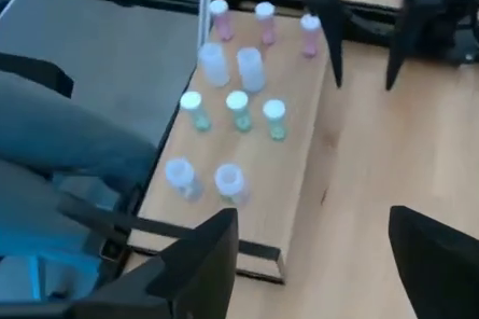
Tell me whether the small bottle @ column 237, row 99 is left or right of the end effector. left
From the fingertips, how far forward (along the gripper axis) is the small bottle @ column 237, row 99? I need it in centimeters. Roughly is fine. 34
